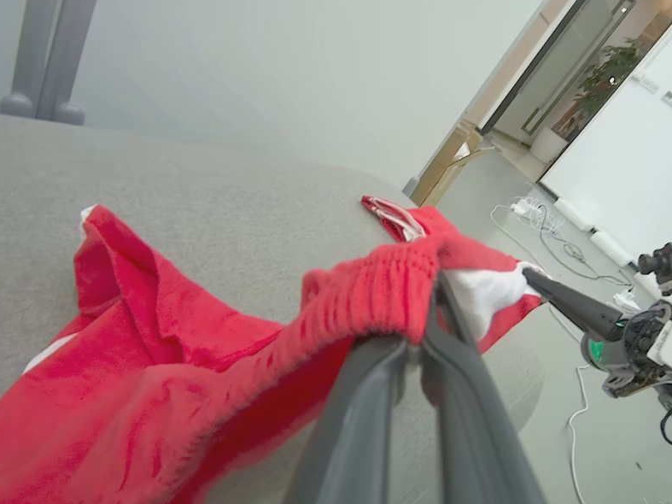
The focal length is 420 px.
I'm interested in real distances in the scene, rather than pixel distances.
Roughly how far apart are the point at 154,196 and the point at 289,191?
0.177m

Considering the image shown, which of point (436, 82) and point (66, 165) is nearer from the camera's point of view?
point (66, 165)

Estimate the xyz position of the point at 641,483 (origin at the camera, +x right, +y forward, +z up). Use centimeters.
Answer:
(92.8, 110.5, -71.1)

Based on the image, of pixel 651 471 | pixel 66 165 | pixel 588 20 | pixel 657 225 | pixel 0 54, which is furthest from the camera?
pixel 588 20

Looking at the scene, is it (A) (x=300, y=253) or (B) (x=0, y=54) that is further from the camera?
(B) (x=0, y=54)

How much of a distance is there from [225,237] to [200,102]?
0.502 metres

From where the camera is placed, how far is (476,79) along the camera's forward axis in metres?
1.155

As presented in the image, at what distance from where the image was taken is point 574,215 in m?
2.989

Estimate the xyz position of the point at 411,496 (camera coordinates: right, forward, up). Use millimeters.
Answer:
(64, 342, -209)

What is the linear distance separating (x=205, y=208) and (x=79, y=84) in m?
0.439

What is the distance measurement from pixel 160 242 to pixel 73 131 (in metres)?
0.160

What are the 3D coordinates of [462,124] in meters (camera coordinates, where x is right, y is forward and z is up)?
(0.406, 1.291, 0.413)

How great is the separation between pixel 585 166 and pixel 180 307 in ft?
11.216

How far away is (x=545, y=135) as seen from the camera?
386.0 cm

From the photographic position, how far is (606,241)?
283.6 cm

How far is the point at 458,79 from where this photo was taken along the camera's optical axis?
3.671 feet

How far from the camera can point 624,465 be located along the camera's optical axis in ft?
3.698

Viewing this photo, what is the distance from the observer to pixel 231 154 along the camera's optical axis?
555 millimetres

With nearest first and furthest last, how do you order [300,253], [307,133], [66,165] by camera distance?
1. [66,165]
2. [300,253]
3. [307,133]

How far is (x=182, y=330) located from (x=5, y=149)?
231 millimetres

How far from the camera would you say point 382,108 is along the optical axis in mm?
1063

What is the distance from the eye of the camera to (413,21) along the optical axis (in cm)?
91.5

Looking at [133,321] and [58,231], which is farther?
[58,231]
